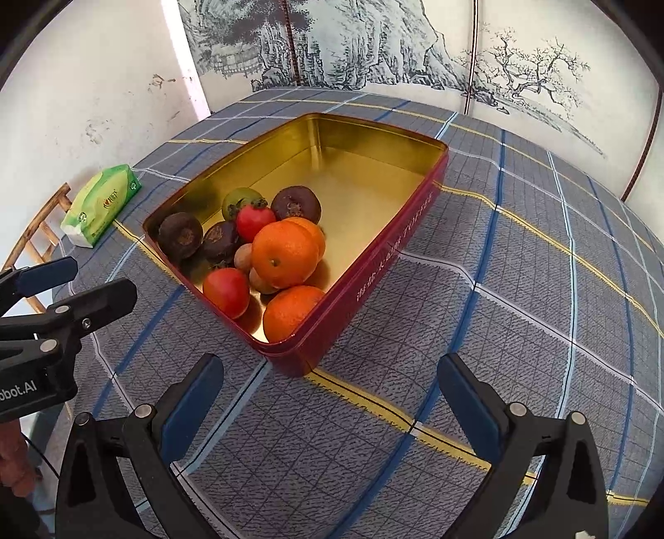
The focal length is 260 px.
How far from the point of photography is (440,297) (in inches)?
6.55

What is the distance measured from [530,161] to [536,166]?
1.7cm

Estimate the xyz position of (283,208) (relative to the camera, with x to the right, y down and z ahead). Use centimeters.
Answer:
(-3.7, -5.6, 19.0)

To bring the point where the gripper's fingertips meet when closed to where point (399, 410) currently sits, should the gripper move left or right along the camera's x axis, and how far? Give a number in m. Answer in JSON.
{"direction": "right", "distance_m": 0.037}

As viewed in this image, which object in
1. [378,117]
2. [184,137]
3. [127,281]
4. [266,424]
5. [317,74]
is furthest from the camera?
[317,74]

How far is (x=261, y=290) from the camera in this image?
165 mm

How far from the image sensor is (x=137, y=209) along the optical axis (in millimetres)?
277

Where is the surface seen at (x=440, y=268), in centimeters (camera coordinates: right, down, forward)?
(8.2, -0.9, 18.0)

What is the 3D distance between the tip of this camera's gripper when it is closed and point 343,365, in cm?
2.3

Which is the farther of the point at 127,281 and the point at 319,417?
the point at 319,417

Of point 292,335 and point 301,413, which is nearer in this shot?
point 292,335

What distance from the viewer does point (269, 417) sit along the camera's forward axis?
0.429 feet

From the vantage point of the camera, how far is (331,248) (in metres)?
0.199

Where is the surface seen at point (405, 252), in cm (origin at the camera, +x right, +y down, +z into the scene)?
(5.8, -2.2, 19.1)

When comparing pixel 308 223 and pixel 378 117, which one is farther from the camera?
pixel 378 117

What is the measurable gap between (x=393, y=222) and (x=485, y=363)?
0.107m

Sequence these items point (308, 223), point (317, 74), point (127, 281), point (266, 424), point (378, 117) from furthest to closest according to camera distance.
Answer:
point (317, 74), point (378, 117), point (308, 223), point (266, 424), point (127, 281)

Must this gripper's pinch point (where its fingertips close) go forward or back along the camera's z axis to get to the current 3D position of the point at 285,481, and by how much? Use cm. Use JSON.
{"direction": "back", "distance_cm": 2.2}

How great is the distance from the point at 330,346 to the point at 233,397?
7.0 centimetres

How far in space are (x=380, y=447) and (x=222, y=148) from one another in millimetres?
422

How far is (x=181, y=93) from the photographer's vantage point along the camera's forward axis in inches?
28.57

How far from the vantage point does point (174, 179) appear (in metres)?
0.304

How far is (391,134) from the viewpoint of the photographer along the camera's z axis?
231 mm

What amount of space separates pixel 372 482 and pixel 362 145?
1.014ft

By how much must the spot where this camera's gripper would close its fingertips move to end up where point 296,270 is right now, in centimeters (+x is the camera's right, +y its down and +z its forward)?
(-1.9, -4.2, 0.8)

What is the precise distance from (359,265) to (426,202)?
0.344ft

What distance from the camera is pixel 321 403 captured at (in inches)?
5.26
